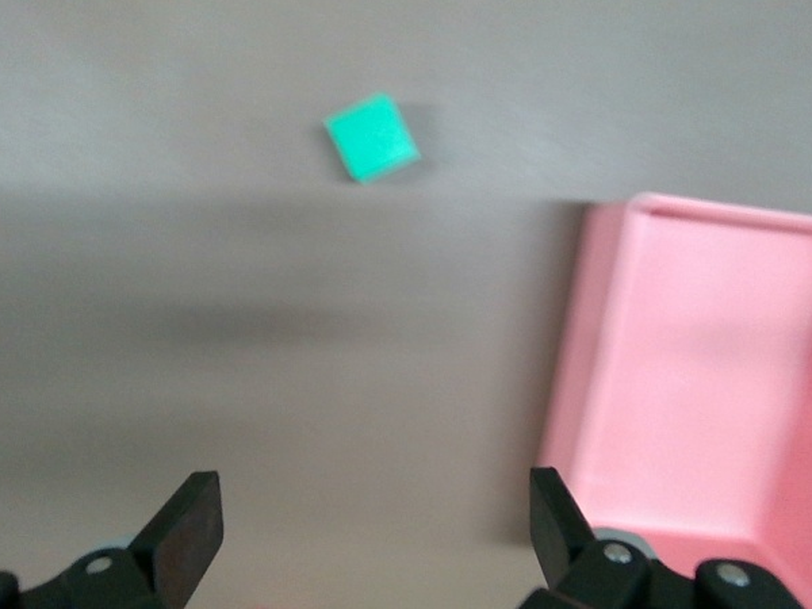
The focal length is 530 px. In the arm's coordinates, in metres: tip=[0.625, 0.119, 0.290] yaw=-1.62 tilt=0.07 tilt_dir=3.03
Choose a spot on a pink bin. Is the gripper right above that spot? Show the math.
Pink bin: at (694, 426)
Going straight down, the gripper lands at: (396, 292)
Error right in the image ≈ 0.277 m
Error up in the image ≈ -0.132 m
Image right, in the arm's axes = (cos(yaw), sin(yaw)) = (cos(-1.62), sin(-1.62)) = (-0.049, -0.999)
Image up, in the arm's axes = (-sin(yaw), cos(yaw)) = (0.999, -0.049)
Move = error right × image right + error up × image up = 0.277 × (-0.049, -0.999) + (-0.132) × (0.999, -0.049) = (-0.145, -0.270) m
Goal = tip + move = (0.625, 0.119) + (-0.145, -0.270) = (0.480, -0.151) m
Distance to move = √((-0.145)² + (-0.270)²) = 0.306 m
Lined up (within 0.02 m)? 0.306 ≥ 0.02, so no
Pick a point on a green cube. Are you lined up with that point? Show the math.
Green cube: at (370, 134)
Going straight down, the gripper lands at: (396, 292)
Error right in the image ≈ -0.016 m
Error up in the image ≈ 0.128 m
Image right, in the arm's axes = (cos(yaw), sin(yaw)) = (cos(-1.62), sin(-1.62)) = (-0.049, -0.999)
Image up, in the arm's axes = (-sin(yaw), cos(yaw)) = (0.999, -0.049)
Move = error right × image right + error up × image up = -0.016 × (-0.049, -0.999) + 0.128 × (0.999, -0.049) = (0.129, 0.010) m
Goal = tip + move = (0.625, 0.119) + (0.129, 0.010) = (0.754, 0.129) m
Distance to move = √(0.129² + 0.010²) = 0.129 m
Lined up (within 0.02 m)? 0.129 ≥ 0.02, so no
